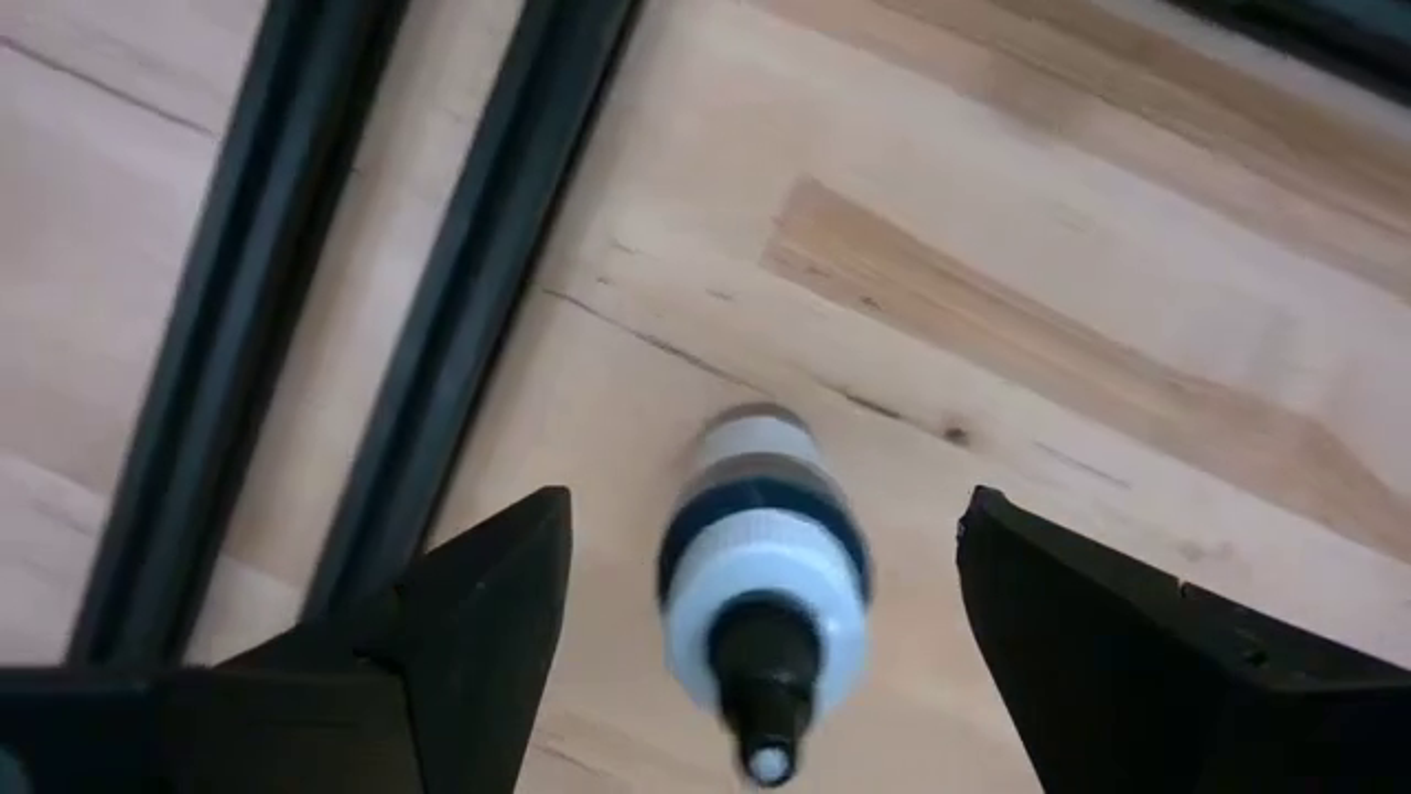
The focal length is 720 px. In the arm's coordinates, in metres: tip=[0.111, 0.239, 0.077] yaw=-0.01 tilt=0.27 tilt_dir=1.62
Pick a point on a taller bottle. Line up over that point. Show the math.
Taller bottle: pixel (759, 561)
Spot straight below the gripper: (777, 529)
Offset right in the image ≈ -0.003 m
Offset up in the image ≈ 0.000 m
Image right, in the arm's axes = (cos(yaw), sin(yaw)) = (cos(-0.01), sin(-0.01)) = (1.000, -0.010)
Image up, in the arm's axes = (-sin(yaw), cos(yaw)) = (0.010, 1.000)
Move = offset right × image right + offset up × image up = -0.003 × (1.000, -0.010) + 0.000 × (0.010, 1.000) = (-0.003, 0.000) m
Target = tip + move = (0.111, 0.239) + (-0.003, 0.000) = (0.108, 0.239) m
Distance to move = √((-0.003)² + 0.000²) = 0.003 m
Lined up before the move (within 0.02 m)? 0.003 < 0.02, so yes
